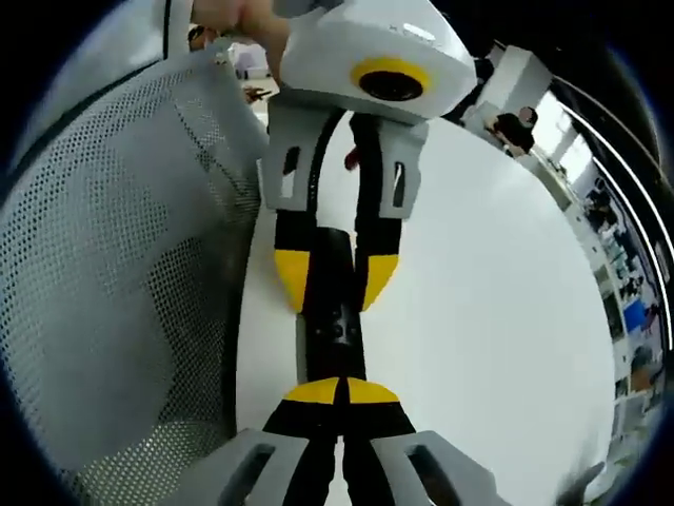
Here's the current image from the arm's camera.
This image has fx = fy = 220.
Prompt: Can you see whether the point at (299,144) or the point at (382,270) is farther from the camera?
Response: The point at (382,270).

Prompt: What is the direct line distance between the point at (204,129) and the point at (382,270) (cm)? Round it.
Response: Approximately 22 centimeters.

Prompt: What's the camera depth reading for the point at (509,400) (cm)? Round it.
Response: Approximately 15 centimeters.

